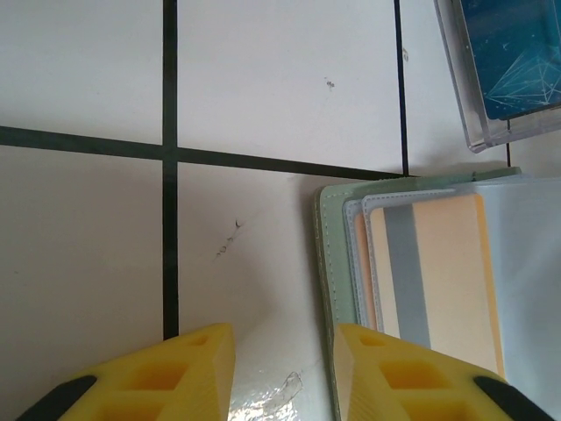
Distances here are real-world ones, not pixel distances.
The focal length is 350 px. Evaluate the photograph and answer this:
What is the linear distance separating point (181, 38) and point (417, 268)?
0.12m

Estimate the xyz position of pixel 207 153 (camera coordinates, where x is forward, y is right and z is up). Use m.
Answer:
(0.097, -0.020, 0.017)

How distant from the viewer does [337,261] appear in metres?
0.12

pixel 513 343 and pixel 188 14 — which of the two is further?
pixel 513 343

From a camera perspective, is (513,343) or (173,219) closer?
(173,219)

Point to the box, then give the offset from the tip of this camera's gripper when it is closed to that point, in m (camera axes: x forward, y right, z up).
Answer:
(465,97), offset (0.084, 0.095, 0.093)

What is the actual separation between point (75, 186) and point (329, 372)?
9.5 centimetres

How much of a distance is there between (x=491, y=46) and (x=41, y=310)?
0.675 feet

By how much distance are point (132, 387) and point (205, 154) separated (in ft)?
0.19

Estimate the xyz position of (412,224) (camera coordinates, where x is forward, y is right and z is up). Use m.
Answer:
(0.139, 0.054, -0.005)

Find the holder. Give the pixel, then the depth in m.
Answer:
(330, 254), 0.114 m

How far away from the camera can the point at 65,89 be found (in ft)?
0.26

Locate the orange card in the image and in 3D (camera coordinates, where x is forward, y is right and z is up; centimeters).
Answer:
[447,273], at (14.9, 7.3, -2.6)

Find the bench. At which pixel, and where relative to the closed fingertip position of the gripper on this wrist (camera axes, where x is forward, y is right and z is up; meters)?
(264, 79), offset (0.015, -0.006, 0.076)

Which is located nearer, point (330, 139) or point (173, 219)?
point (173, 219)

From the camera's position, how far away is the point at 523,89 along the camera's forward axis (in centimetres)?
16.3

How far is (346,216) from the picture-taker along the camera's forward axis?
0.383 ft

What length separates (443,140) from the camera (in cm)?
16.5

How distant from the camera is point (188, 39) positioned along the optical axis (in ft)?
0.31

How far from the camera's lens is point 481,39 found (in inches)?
6.61

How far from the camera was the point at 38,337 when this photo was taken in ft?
0.24
